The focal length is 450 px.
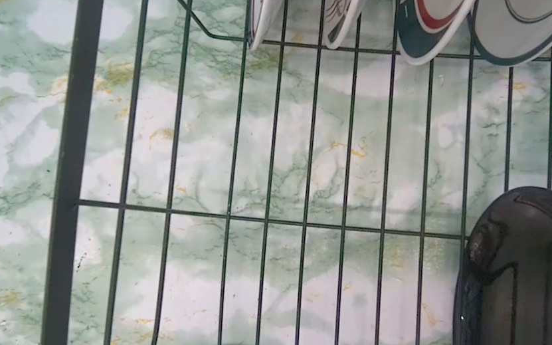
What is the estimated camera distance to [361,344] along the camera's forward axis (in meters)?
0.302

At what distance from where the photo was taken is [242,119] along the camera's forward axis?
1.103ft

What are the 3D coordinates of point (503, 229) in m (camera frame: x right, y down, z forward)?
(0.127, 0.030, 0.241)

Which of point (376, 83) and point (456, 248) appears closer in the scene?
point (456, 248)

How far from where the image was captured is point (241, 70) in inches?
13.37

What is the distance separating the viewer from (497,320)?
0.811 ft

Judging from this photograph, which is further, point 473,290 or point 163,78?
point 163,78

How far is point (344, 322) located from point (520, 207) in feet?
0.456

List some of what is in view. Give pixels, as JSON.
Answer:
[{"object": "black wire dish rack", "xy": [75, 149]}, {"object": "black plate", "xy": [544, 327]}]

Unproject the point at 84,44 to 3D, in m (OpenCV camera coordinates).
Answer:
(-0.080, -0.050, 0.194)

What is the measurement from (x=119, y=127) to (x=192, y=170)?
0.067m

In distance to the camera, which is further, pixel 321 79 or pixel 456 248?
pixel 321 79

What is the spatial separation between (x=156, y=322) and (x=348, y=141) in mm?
185

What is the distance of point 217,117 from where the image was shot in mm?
339

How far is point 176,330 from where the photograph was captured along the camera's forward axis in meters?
0.320

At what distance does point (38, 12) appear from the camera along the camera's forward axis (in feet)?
1.212

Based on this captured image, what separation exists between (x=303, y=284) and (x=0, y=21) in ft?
1.013

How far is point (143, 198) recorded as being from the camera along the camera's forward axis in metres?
0.337
